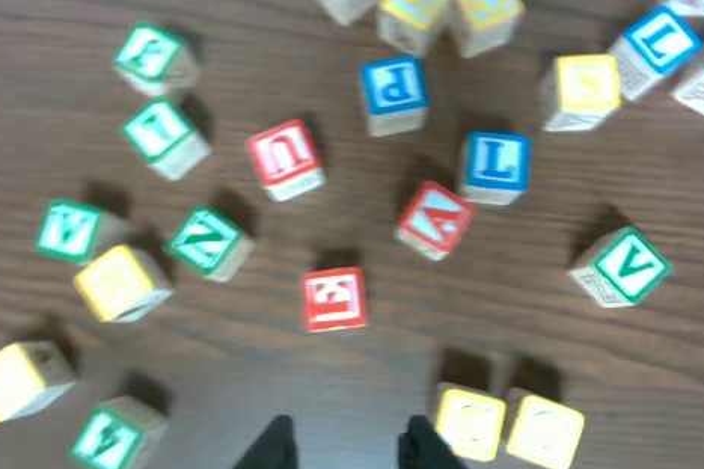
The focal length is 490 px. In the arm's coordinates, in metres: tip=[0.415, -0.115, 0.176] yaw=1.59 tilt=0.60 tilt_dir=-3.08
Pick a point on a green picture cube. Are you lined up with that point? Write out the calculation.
Green picture cube: pixel (211, 245)
Spot straight below the gripper: (349, 377)
Gap right in the image ≈ -0.073 m
Gap up in the image ≈ 0.068 m
Image right, in the arm's axes = (cos(yaw), sin(yaw)) = (cos(1.59), sin(1.59)) = (-0.019, 1.000)
Image up, in the arm's axes = (-sin(yaw), cos(yaw)) = (-1.000, -0.019)
Move = gap right × image right + gap up × image up = -0.073 × (-0.019, 1.000) + 0.068 × (-1.000, -0.019) = (-0.067, -0.074) m
Goal = tip + move = (0.415, -0.115) + (-0.067, -0.074) = (0.348, -0.189) m
Distance to move = √((-0.067)² + (-0.074)²) = 0.100 m
Lined up (within 0.02 m)? 0.100 ≥ 0.02, so no
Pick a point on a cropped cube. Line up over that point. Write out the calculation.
Cropped cube: pixel (124, 285)
Spot straight below the gripper: (349, 377)
Gap right in the image ≈ -0.118 m
Gap up in the image ≈ 0.047 m
Image right, in the arm's axes = (cos(yaw), sin(yaw)) = (cos(1.59), sin(1.59)) = (-0.019, 1.000)
Image up, in the arm's axes = (-sin(yaw), cos(yaw)) = (-1.000, -0.019)
Move = gap right × image right + gap up × image up = -0.118 × (-0.019, 1.000) + 0.047 × (-1.000, -0.019) = (-0.045, -0.119) m
Goal = tip + move = (0.415, -0.115) + (-0.045, -0.119) = (0.370, -0.234) m
Distance to move = √((-0.045)² + (-0.119)²) = 0.127 m
Lined up before moving (within 0.02 m)? 0.127 ≥ 0.02, so no
